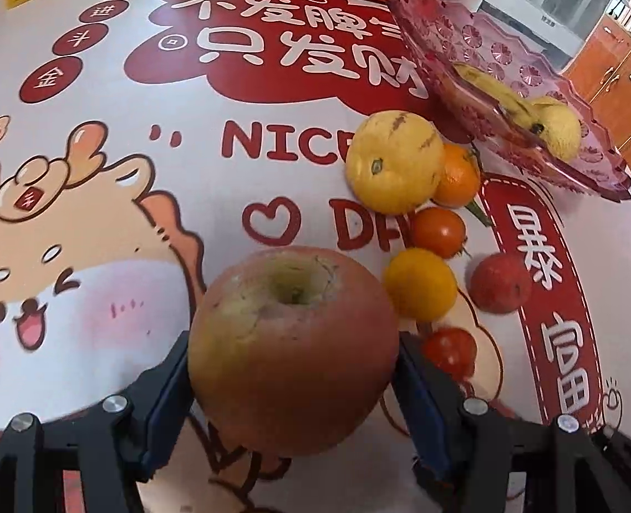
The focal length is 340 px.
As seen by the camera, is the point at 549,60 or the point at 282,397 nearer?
the point at 282,397

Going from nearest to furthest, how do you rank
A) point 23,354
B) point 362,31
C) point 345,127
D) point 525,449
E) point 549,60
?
point 525,449
point 23,354
point 345,127
point 362,31
point 549,60

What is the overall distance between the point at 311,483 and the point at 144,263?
121 mm

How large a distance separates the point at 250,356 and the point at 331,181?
0.13m

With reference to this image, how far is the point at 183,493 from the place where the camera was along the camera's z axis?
0.10m

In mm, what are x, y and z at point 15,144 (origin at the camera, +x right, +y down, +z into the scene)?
(-192, -72, 146)

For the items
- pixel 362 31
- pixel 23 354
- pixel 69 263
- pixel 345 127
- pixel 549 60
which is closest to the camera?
pixel 23 354

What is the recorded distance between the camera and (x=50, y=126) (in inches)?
6.27

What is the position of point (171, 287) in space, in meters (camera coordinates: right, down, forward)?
(-0.063, 0.014, 0.140)

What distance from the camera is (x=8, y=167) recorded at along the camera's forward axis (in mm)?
139

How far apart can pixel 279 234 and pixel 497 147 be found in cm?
16.6

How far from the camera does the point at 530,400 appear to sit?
0.527ft

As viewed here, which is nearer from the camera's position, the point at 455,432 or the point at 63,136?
the point at 455,432

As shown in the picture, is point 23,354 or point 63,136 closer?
point 23,354

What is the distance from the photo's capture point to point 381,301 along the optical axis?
0.10 m

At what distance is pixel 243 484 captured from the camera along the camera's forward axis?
11.1cm

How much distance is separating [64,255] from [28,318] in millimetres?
36

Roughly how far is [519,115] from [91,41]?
33.9cm

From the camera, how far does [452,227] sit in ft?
0.55

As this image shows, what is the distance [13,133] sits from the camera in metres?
0.15

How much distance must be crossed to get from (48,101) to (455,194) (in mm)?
281

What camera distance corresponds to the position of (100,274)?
133 millimetres

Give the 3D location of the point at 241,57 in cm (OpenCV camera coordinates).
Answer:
(-5.6, -15.6, 23.1)
